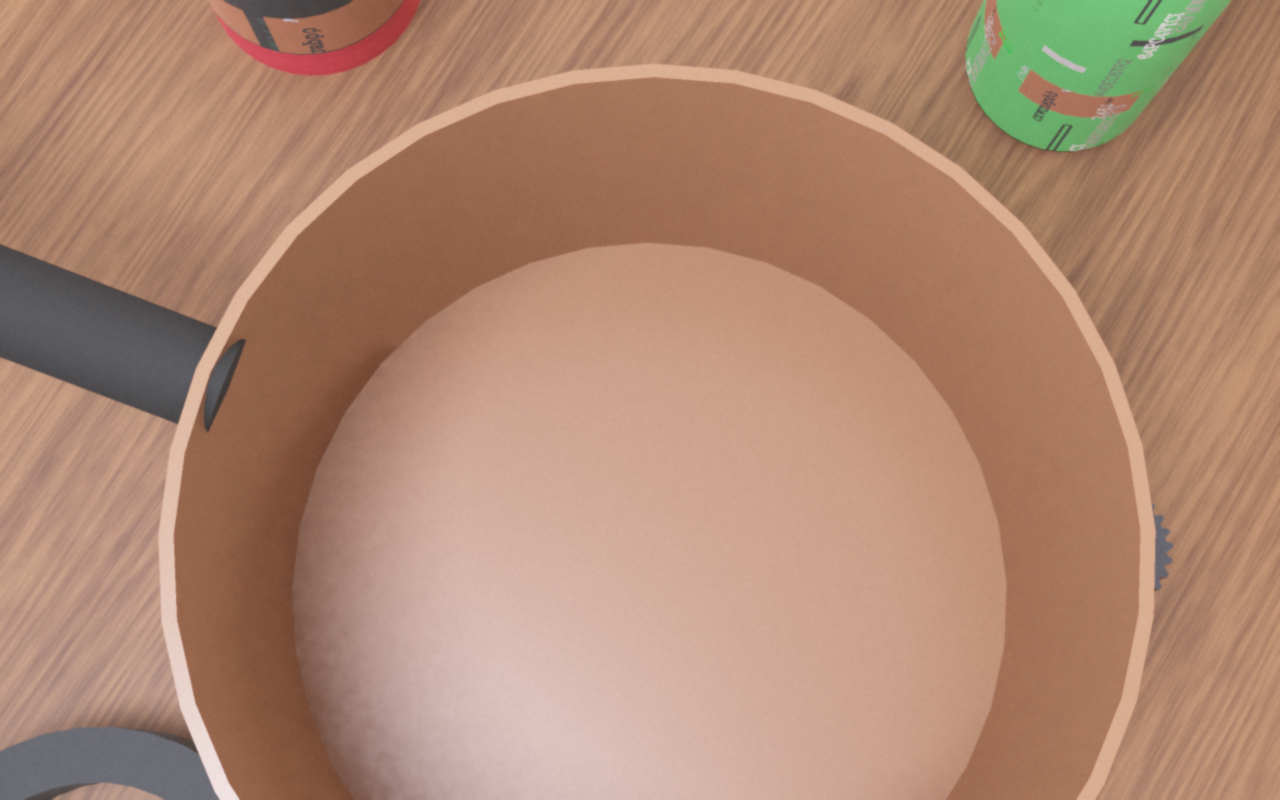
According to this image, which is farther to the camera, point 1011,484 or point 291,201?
point 291,201

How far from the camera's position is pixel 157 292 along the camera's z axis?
1.561 feet

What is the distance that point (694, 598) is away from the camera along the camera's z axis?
45.6 centimetres

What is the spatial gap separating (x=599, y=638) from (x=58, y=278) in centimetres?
17.1

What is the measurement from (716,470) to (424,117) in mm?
129

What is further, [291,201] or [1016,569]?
[291,201]

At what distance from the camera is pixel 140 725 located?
45.2 centimetres

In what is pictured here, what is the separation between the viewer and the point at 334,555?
0.46m

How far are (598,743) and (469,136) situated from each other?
16.5 cm

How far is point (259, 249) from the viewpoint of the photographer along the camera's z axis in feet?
1.57

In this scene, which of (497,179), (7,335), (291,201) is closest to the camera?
(7,335)

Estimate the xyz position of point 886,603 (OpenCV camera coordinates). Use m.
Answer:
(0.065, 0.054, 0.456)

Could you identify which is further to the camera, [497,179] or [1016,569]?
[1016,569]

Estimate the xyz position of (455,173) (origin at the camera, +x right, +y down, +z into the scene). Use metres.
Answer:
(-0.042, -0.051, 0.391)

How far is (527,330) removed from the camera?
1.544 ft

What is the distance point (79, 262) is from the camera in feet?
1.57

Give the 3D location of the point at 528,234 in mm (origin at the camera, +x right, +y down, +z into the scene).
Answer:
(-29, -43, 451)

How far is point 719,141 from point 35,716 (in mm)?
232

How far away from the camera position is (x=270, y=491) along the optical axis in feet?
1.38

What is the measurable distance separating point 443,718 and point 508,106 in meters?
0.17

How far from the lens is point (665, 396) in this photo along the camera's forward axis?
1.533ft

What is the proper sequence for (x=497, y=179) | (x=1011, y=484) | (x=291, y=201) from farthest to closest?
1. (x=291, y=201)
2. (x=1011, y=484)
3. (x=497, y=179)

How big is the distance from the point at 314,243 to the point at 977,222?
14.2 centimetres
